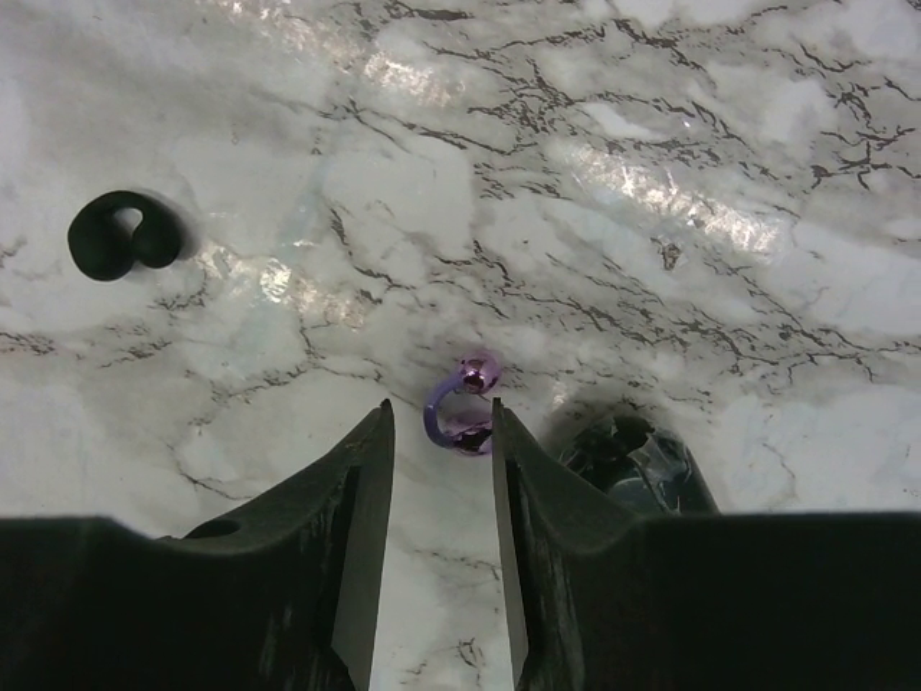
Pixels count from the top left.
quick check: the glossy black earbud near (633,454) left or right of the tool tip right
Depth reading at the glossy black earbud near (633,454)? [centimeters] Number only. 14.9
